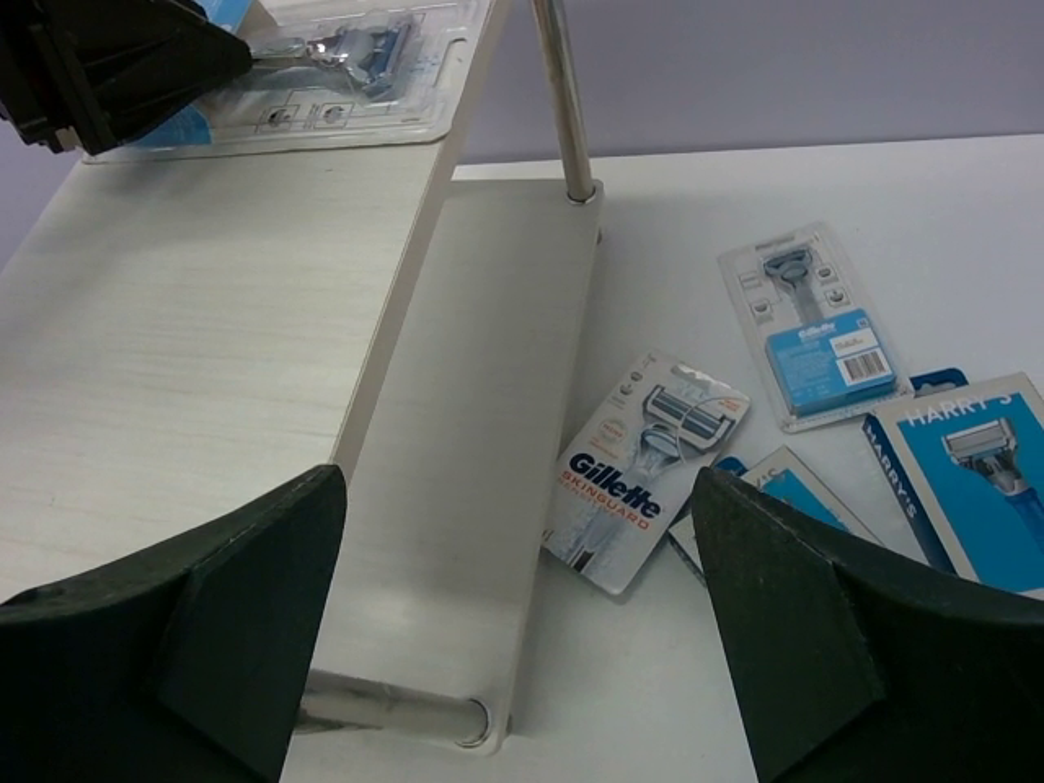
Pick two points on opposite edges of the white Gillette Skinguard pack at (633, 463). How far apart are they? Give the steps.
Physical size ≈ 19.7 cm
Endpoints: (566, 562), (697, 371)
Apparent size = sqrt((697 - 566)^2 + (562 - 371)^2) = 232 px
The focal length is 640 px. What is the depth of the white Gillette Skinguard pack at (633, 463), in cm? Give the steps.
Distance from the camera = focal length * physical size / apparent size = 640 * 19.7 / 232 = 54.3 cm
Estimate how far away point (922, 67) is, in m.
0.58
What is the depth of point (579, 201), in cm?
61.0
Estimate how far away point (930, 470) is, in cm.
45.8
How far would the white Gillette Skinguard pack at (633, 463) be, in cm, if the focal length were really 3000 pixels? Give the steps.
Distance from the camera = focal length * physical size / apparent size = 3000 * 19.7 / 232 = 254.7 cm
